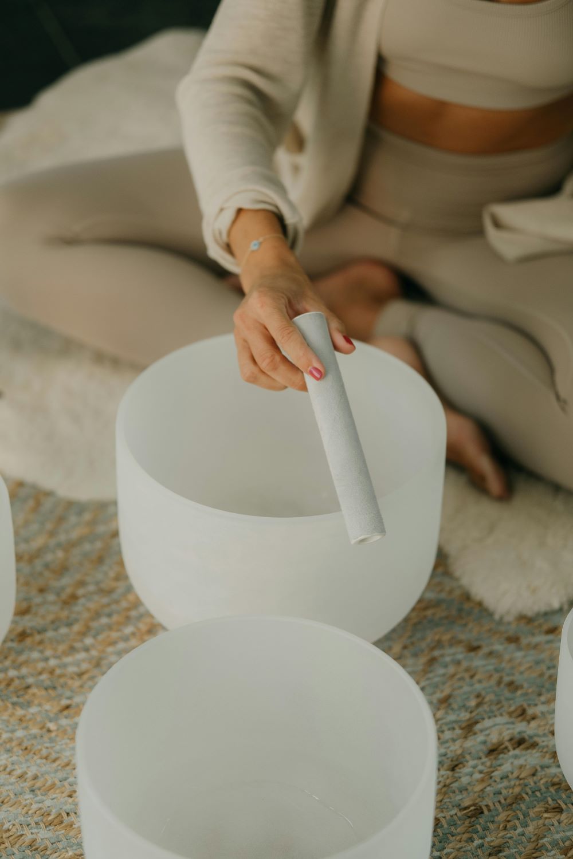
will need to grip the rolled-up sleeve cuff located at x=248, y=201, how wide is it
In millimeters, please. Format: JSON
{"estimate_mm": 87}
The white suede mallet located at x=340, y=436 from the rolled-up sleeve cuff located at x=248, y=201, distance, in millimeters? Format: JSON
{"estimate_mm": 288}
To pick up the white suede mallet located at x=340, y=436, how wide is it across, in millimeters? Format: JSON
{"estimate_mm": 26}
